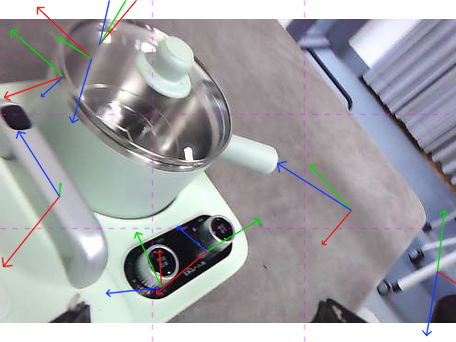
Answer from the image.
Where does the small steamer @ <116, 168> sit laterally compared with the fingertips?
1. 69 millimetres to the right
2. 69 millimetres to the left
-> 2
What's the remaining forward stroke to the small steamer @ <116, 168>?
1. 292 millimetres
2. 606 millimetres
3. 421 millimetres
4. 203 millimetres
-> 4
